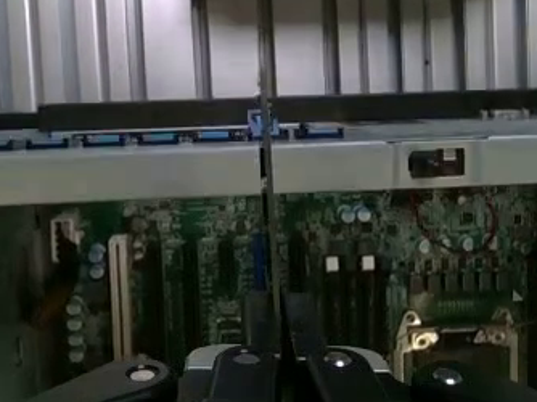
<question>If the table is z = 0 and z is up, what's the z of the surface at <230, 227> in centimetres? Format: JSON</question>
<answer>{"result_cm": 1.9}</answer>
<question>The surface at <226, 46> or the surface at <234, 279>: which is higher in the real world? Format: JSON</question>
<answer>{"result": "surface at <234, 279>"}</answer>
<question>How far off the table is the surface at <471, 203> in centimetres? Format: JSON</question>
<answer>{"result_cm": 2.2}</answer>
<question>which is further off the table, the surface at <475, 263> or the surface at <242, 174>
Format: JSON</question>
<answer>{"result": "surface at <242, 174>"}</answer>
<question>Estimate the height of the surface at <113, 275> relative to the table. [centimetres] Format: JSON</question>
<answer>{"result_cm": 3.4}</answer>
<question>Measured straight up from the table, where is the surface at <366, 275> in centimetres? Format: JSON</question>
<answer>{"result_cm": 2.7}</answer>
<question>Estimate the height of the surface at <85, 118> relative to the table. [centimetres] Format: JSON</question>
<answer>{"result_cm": 1.5}</answer>
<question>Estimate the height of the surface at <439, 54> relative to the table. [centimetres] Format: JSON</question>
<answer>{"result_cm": 0.0}</answer>
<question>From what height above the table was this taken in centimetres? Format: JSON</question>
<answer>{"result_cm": 38.7}</answer>
